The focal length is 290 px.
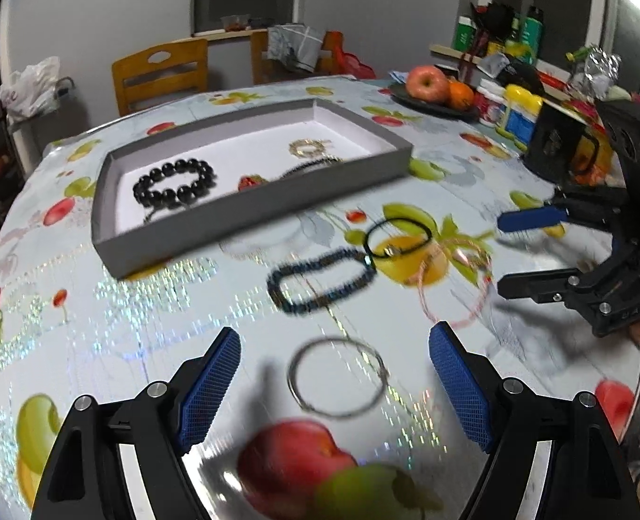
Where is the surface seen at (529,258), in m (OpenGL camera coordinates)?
(0.183, 0.000, -0.206)

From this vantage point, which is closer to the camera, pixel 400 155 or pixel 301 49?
pixel 400 155

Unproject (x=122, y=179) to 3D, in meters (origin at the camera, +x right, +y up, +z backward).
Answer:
(-0.236, 0.093, -0.275)

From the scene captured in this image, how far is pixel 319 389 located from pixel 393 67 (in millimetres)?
1455

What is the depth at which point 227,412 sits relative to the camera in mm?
123

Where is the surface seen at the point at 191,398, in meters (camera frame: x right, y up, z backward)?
(-0.038, -0.041, -0.072)

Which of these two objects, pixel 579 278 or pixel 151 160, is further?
pixel 151 160

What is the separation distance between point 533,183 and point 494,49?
789 mm

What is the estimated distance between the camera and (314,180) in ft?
0.725

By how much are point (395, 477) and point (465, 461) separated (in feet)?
0.120

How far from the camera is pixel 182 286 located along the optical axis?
17.7cm

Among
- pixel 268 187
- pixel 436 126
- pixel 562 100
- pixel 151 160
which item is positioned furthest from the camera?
pixel 562 100

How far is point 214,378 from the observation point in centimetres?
8.9

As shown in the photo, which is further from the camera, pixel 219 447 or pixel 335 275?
pixel 335 275

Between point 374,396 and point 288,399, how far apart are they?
4.3 cm

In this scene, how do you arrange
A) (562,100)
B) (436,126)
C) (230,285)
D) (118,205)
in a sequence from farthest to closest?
(562,100)
(436,126)
(118,205)
(230,285)

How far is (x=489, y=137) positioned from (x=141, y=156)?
0.557 metres

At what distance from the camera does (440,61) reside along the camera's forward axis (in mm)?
900

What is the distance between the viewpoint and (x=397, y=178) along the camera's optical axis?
11.27 inches

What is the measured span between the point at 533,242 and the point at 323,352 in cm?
22.5

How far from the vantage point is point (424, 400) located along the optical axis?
0.129 meters

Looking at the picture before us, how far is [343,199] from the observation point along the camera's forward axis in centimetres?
25.2

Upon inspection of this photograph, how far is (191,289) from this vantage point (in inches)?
6.93
